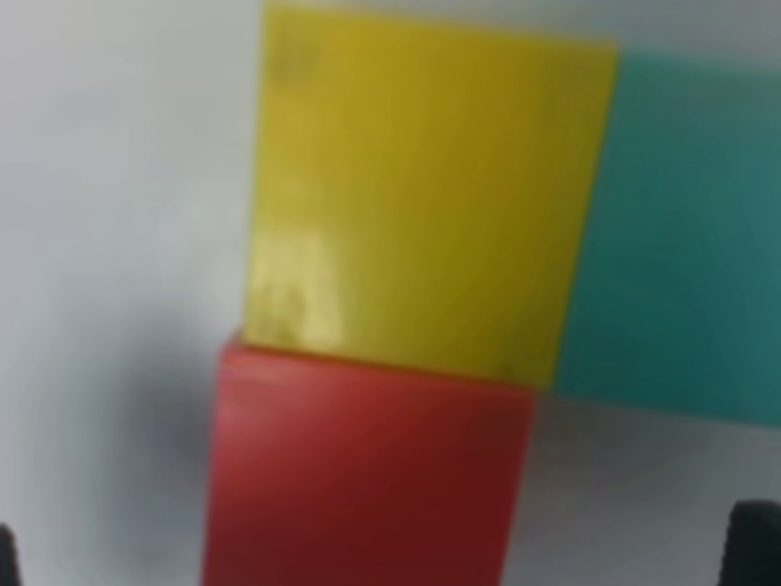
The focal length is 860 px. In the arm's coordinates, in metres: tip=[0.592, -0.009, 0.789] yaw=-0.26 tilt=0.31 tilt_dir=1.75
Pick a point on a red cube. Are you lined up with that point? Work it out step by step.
Red cube: pixel (365, 480)
Spot straight below the gripper: (349, 554)
Error right in the image: about 0.003 m
Error up in the image: about 0.013 m
Image right, in the arm's axes = (cos(yaw), sin(yaw)) = (cos(-0.26), sin(-0.26)) = (0.966, -0.257)
Image up, in the arm's axes = (-sin(yaw), cos(yaw)) = (0.257, 0.966)
Move = error right * image right + error up * image up = 0.003 * (0.966, -0.257) + 0.013 * (0.257, 0.966) = (0.006, 0.012) m
Goal = tip + move = (0.592, -0.009) + (0.006, 0.012) = (0.598, 0.003) m
Length of the move = sqrt(0.006^2 + 0.012^2) = 0.013 m
Lined up (within 0.02 m)? 0.013 < 0.02, so yes
